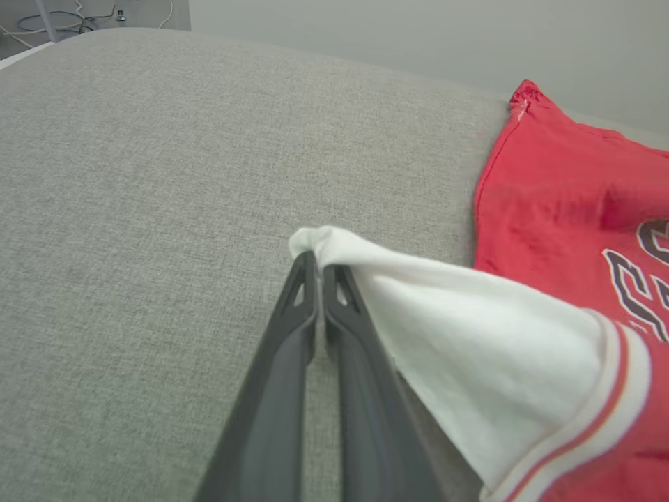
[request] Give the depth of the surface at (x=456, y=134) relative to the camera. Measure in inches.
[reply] ~11 in
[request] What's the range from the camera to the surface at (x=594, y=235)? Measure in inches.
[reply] ~9 in
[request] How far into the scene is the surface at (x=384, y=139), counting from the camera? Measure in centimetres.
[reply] ~25 cm
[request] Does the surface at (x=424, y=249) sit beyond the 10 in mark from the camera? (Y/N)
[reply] N
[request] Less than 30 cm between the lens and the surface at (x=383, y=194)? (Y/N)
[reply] Y
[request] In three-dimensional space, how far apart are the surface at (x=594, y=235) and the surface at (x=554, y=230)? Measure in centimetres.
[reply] ~3 cm
